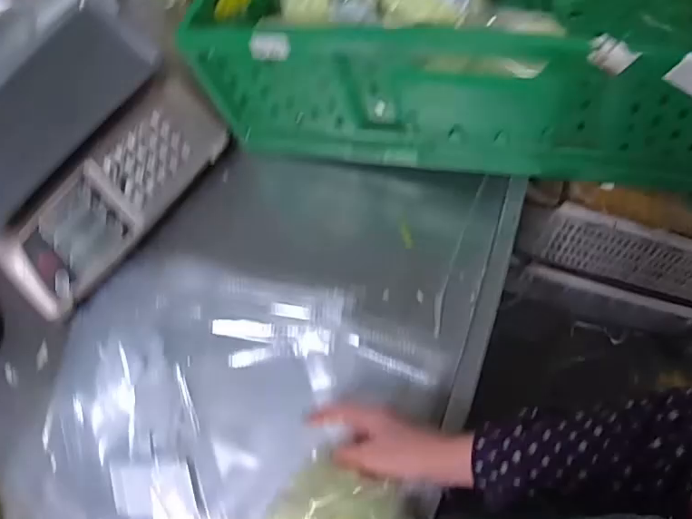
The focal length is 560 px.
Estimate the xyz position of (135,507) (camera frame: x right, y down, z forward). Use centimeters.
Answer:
(-23.8, 28.5, 55.3)

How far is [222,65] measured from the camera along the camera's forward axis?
562 mm

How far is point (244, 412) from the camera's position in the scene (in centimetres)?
58.0

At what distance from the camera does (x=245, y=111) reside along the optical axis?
0.634 meters

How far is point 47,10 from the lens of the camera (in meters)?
0.869

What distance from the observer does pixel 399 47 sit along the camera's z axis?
0.496 metres

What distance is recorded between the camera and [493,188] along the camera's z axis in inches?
25.72

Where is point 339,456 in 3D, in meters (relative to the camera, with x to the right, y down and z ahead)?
(-0.007, 0.176, 0.477)

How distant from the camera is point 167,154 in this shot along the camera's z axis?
669 millimetres

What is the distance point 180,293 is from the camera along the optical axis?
64.8cm

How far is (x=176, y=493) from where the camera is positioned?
0.550 meters
